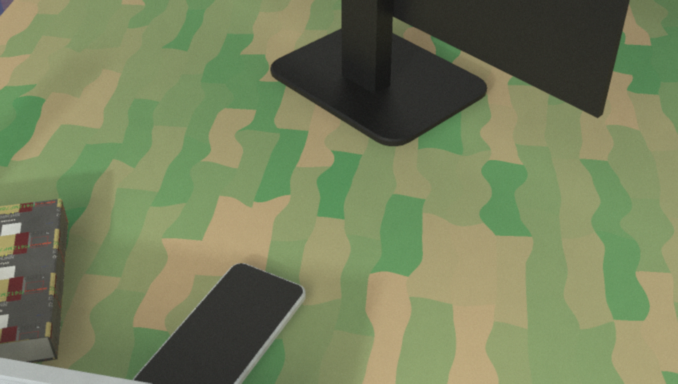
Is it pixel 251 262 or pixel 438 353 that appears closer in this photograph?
pixel 438 353

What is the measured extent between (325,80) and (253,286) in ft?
1.084

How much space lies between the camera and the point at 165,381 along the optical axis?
66.8 centimetres

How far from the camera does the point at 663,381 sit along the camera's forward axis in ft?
2.215

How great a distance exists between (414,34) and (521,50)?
29.6 cm

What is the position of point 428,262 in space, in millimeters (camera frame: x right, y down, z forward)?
(82, 65, 777)

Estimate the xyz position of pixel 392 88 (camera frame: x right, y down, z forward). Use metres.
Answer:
(0.062, -0.119, 0.977)

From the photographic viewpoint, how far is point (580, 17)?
0.743 meters

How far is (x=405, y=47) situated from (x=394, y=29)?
0.064 m

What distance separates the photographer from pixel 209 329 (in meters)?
0.708

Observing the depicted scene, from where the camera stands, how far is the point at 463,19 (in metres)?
0.849

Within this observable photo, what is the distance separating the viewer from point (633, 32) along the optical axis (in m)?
1.089

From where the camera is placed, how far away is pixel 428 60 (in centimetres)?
102.3

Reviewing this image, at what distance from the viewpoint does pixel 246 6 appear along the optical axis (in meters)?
1.150

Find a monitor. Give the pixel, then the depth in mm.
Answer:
[436, 86], 979 mm

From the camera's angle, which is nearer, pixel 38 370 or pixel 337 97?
pixel 38 370

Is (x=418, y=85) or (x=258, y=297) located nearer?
(x=258, y=297)

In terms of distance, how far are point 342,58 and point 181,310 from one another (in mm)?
383
